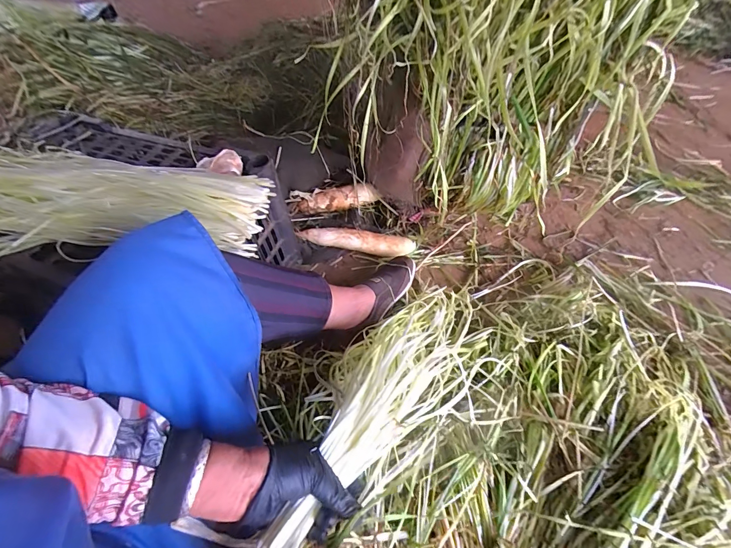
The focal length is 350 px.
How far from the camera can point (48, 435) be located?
0.262 meters

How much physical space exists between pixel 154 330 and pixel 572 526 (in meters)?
0.600

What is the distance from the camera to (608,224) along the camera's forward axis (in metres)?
0.928

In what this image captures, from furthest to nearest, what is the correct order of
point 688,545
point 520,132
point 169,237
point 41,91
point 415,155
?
point 41,91
point 415,155
point 520,132
point 688,545
point 169,237

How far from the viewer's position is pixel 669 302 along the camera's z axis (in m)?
0.773

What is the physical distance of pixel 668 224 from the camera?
36.99 inches

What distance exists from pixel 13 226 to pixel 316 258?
527mm

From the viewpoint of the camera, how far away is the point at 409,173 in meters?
0.769

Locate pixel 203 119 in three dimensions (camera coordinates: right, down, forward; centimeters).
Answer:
(-50.4, -48.0, 108.2)

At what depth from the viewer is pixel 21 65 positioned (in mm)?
899

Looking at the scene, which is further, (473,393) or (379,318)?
(379,318)

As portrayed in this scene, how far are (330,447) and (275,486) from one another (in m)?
0.074

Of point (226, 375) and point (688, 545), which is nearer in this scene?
point (226, 375)

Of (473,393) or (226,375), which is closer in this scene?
(226,375)

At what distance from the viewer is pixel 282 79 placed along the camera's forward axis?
47.41 inches

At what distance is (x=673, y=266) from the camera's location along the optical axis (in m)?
0.852

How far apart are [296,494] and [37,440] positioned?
212mm

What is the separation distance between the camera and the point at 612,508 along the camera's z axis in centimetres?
49.8

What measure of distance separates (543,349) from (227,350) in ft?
1.861

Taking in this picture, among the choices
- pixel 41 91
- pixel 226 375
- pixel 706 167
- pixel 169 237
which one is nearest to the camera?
pixel 169 237

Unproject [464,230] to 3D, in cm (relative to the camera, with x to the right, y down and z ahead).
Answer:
(25.8, -11.3, 90.8)

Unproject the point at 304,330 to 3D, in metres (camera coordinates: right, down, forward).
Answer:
(-0.099, 0.092, 0.561)

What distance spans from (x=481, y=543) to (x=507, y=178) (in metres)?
0.603
